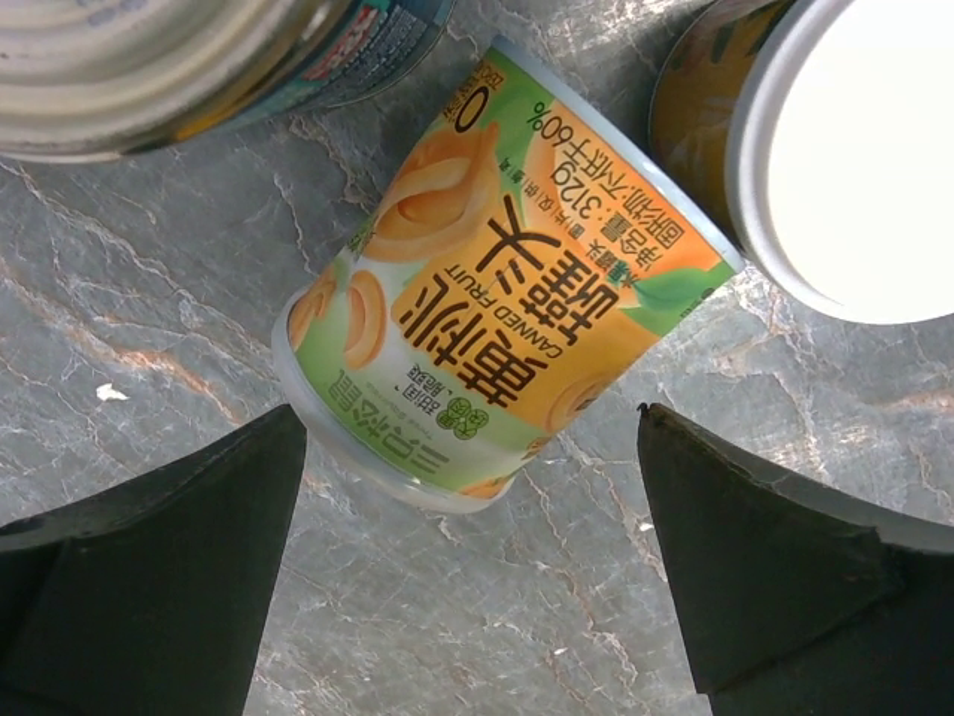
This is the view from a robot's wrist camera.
**When the gripper slides sideways to push the white lid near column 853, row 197, which side of the gripper leads, right or left, from the camera's view?
[A] right [B] left**
[A]

**A puck slides from the white lid horizontally toward the left border of the image. Will it go over the image's central vertical line?
[A] no [B] yes**
[B]

